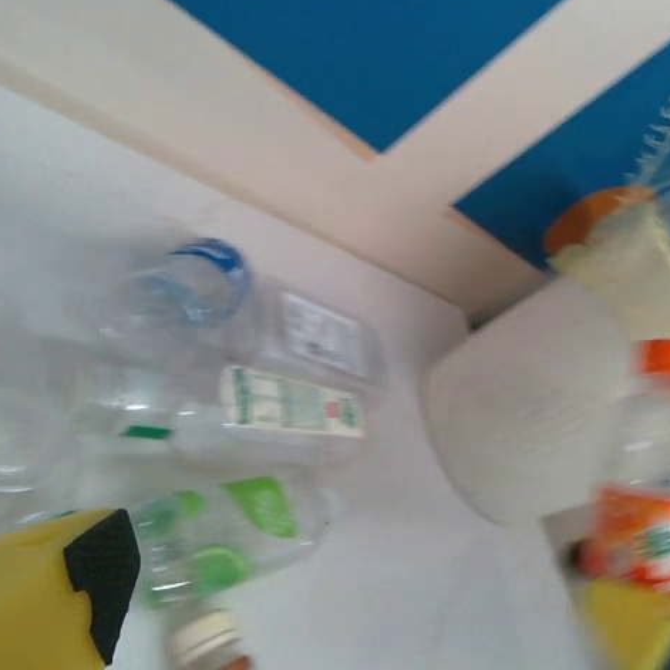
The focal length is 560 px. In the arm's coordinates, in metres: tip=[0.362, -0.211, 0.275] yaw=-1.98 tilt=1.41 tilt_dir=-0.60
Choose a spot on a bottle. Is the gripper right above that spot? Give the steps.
Bottle: at (666, 464)
Where the gripper would land: left of the image
Gap right in the image: about 0.163 m
Gap up in the image: about 0.100 m
Image right, in the arm's axes = (cos(yaw), sin(yaw)) = (cos(-1.98), sin(-1.98)) = (-0.398, -0.917)
Image up, in the arm's axes = (-sin(yaw), cos(yaw)) = (0.917, -0.398)
Move = gap right * image right + gap up * image up = 0.163 * (-0.398, -0.917) + 0.100 * (0.917, -0.398) = (0.027, -0.189) m
Target = tip + move = (0.362, -0.211) + (0.027, -0.189) = (0.389, -0.400) m
Distance to move = sqrt(0.027^2 + (-0.189)^2) = 0.191 m
Lined up (within 0.02 m)? 0.191 >= 0.02, so no
